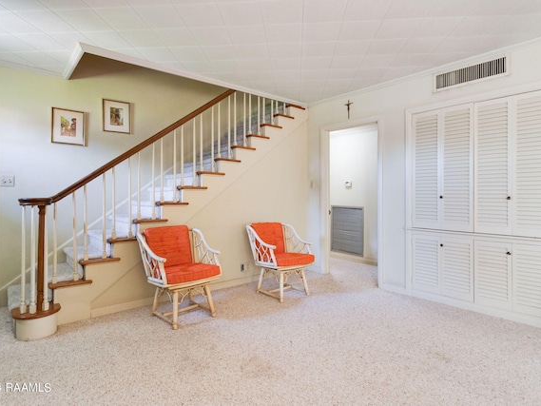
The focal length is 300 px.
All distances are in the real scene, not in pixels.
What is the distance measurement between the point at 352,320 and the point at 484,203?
1721mm

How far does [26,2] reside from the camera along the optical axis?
2075 millimetres

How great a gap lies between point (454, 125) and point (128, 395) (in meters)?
3.56

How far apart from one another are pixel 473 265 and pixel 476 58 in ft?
6.64

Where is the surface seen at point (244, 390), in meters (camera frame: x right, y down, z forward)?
(-0.15, 1.10, 1.74)

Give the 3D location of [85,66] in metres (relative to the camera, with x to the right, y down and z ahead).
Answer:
(-2.09, -1.54, 3.35)

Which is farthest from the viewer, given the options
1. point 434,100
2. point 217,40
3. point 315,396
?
point 434,100

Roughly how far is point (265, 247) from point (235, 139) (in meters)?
1.50

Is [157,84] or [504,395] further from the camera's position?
[157,84]

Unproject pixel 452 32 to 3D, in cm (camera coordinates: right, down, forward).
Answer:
(149, -140, 245)

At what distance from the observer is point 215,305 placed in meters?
3.09

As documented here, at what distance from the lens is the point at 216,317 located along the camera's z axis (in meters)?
2.80

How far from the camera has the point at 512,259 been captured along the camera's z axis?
273 cm

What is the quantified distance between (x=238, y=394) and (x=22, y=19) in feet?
10.1

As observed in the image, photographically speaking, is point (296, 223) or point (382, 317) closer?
point (382, 317)

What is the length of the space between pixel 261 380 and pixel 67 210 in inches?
115

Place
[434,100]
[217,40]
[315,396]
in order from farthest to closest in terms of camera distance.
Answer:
1. [434,100]
2. [217,40]
3. [315,396]

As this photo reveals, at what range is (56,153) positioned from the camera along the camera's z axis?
3336 millimetres

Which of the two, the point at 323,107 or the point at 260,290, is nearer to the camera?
the point at 260,290

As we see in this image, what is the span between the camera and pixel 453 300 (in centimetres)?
307

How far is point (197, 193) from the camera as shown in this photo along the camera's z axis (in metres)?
3.43

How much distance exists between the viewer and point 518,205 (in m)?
2.70

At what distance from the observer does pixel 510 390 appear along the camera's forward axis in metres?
1.75
